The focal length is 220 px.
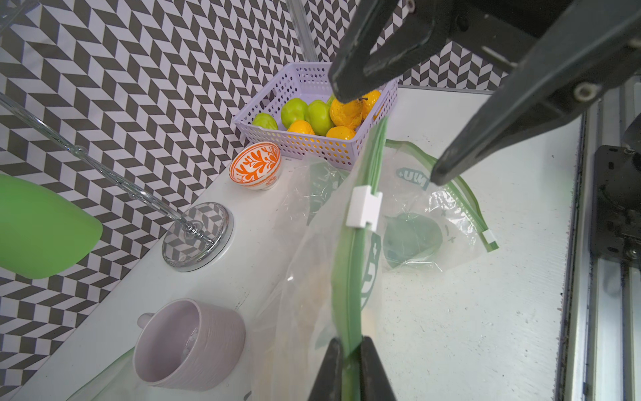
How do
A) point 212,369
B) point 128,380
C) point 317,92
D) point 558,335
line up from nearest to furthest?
point 558,335 → point 212,369 → point 128,380 → point 317,92

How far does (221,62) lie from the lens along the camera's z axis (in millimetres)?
527

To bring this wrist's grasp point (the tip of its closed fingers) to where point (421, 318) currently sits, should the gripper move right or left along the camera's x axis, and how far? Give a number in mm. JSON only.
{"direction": "right", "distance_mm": 109}

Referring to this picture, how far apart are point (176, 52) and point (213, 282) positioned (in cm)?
43.6

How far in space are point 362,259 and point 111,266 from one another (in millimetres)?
600

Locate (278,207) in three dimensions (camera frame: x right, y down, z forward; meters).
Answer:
(-0.120, -0.012, 0.450)

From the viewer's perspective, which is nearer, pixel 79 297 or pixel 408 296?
pixel 408 296

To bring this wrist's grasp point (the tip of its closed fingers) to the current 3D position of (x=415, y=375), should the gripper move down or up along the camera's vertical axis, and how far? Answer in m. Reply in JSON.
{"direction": "down", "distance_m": 0.130}

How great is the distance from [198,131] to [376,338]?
0.55 meters

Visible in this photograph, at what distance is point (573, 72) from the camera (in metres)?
0.07

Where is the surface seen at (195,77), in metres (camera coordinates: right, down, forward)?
(-0.314, -0.281, 0.491)

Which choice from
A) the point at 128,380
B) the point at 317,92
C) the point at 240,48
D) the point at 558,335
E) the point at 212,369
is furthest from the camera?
the point at 317,92

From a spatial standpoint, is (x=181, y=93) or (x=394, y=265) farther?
(x=181, y=93)

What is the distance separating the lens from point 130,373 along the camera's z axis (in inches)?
13.47

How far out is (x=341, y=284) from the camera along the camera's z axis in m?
0.09

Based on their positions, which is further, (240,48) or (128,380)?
(240,48)

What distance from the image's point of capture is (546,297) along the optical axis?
27.7 centimetres

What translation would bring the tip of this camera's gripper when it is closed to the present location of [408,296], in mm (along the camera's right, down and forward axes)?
(98, 57, 219)

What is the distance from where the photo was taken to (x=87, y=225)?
262mm

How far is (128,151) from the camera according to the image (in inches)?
17.10

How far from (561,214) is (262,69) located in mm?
710

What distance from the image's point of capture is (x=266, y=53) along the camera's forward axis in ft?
2.02

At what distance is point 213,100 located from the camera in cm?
53.4

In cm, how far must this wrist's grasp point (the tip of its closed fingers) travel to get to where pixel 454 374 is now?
24.5

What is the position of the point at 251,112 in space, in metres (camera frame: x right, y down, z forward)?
(-0.217, -0.238, 0.558)

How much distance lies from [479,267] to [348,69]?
0.30 meters

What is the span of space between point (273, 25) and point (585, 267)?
800 mm
